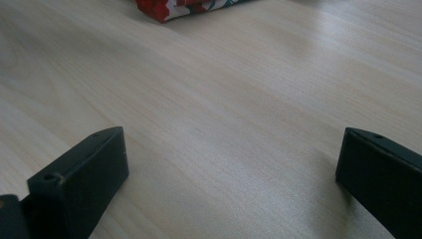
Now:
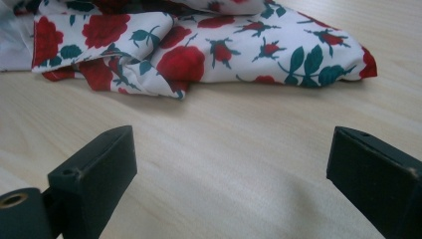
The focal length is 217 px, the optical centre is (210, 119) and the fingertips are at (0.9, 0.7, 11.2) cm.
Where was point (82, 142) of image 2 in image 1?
[116, 100]
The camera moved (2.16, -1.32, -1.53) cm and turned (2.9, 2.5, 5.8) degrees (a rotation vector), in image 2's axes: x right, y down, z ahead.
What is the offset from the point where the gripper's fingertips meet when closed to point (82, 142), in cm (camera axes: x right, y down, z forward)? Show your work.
In image 1: (116, 100)
Lens distortion: small
With the camera's turn undone = (116, 100) rotated by (-2.9, -2.5, -5.8) degrees = (104, 121)
Shift in x = 104 - 82 = 22 px
Pixels from centre = 104 - 210 = -106 px
Depth = (focal length * move right - pixels from centre * move ahead) / shift = (217 * 2.16 - (-106) * (-1.53)) / 22 = (468.72 - 162.18) / 22 = 306.54 / 22 = 13.9 cm
Right of the camera = (x - centre x) * depth / focal length = (82 - 210) * 13.9 / 217 = -8.2 cm
Down from the camera = (y - centre y) * depth / focal length = (142 - 119) * 13.9 / 217 = 1.5 cm
From the fingertips = (right, down, depth) - fingertips = (-8.2, 1.5, 13.9) - (0.9, 0.7, 11.2) = (-9.1, 0.8, 2.7) cm
Is that point where the fingertips would close? no
